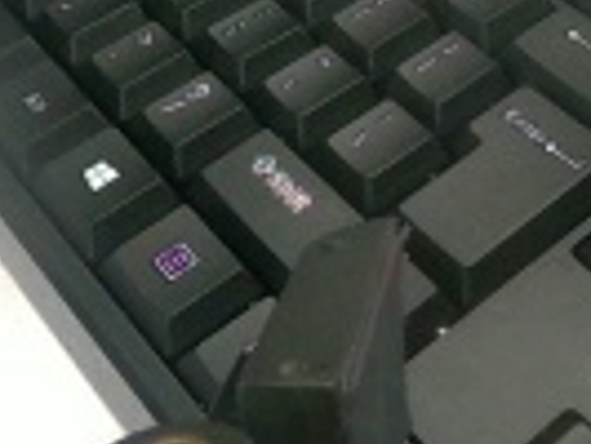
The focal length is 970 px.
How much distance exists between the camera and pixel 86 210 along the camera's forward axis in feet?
0.544

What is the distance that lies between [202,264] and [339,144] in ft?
0.098

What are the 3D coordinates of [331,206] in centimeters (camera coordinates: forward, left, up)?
(15.6, -0.6, 0.2)

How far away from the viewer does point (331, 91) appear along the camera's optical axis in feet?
0.559

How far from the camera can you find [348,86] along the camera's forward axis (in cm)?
17.1

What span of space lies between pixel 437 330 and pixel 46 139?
7.9 cm

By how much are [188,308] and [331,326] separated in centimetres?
7.2

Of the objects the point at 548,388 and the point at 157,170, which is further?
the point at 157,170

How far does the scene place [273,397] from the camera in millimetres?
73

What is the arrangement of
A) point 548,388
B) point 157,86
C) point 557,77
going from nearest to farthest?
point 548,388
point 557,77
point 157,86

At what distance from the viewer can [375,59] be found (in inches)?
6.88

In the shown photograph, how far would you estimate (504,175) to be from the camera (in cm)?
15.2

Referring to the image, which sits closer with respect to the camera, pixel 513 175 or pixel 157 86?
pixel 513 175

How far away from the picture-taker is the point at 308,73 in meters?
0.174

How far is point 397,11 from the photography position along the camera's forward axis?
0.180 meters

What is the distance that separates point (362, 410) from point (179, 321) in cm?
7.6

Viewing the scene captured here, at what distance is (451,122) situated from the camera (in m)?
0.164

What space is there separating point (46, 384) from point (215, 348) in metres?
0.040

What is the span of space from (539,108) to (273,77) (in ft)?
0.155

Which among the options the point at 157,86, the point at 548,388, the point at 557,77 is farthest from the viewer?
the point at 157,86

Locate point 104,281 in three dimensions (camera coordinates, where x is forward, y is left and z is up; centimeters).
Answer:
(16.2, 2.9, -1.0)

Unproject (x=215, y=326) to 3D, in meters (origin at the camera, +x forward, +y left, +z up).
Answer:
(0.151, 0.011, -0.016)

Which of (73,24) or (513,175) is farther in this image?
(73,24)
